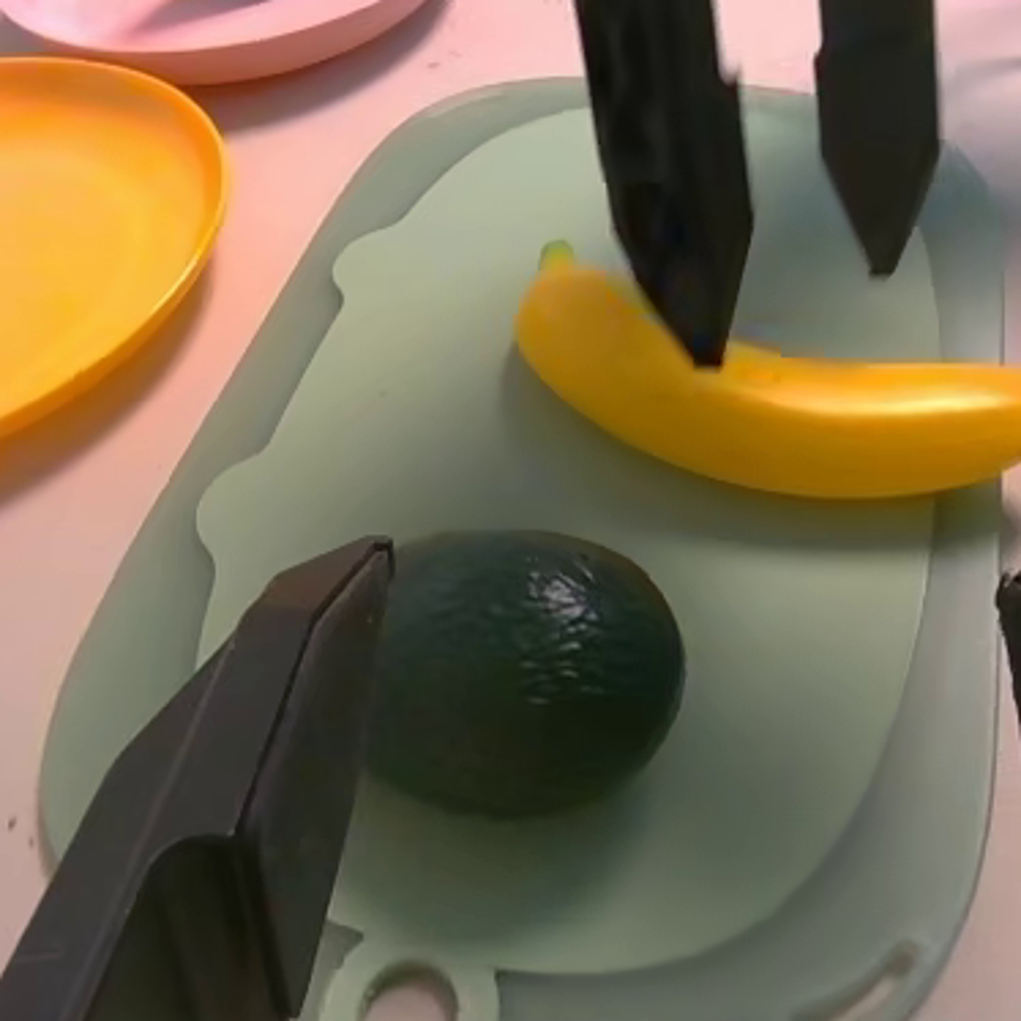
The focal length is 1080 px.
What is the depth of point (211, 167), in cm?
36.0
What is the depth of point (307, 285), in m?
0.34
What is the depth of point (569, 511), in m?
0.28
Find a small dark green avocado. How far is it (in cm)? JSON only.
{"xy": [530, 662], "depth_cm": 18.6}
